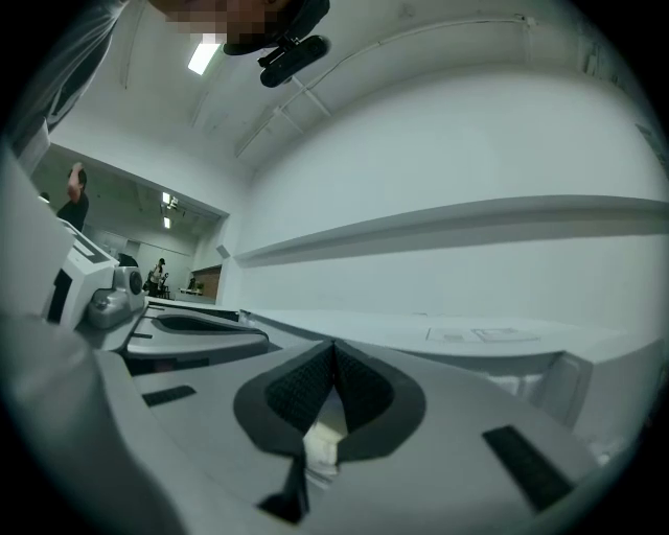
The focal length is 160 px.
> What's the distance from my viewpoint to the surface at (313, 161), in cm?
approx. 133.7 centimeters
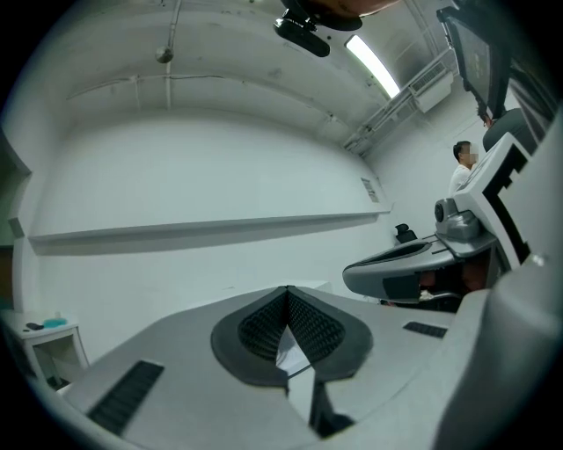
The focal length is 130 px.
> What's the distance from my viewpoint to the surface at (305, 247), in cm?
approx. 131.4 centimeters
